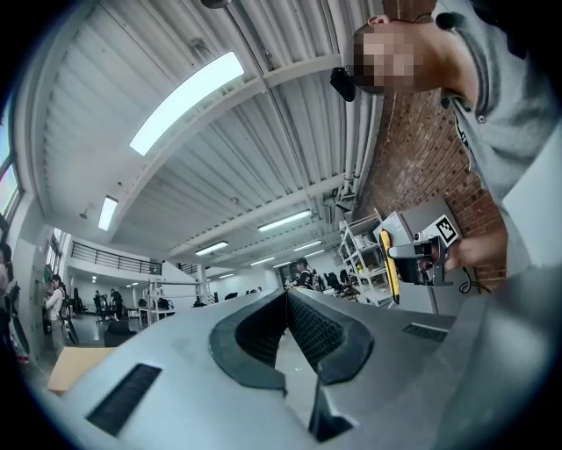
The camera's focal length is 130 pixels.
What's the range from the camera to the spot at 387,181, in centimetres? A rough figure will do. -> 154 cm.
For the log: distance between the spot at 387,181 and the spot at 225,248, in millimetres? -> 4806 mm.
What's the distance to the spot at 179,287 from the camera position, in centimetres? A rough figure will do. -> 586 cm.
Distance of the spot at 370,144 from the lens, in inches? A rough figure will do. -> 53 in.
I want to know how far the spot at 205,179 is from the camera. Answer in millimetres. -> 1789 mm.
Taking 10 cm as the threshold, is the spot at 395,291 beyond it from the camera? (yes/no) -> Yes.
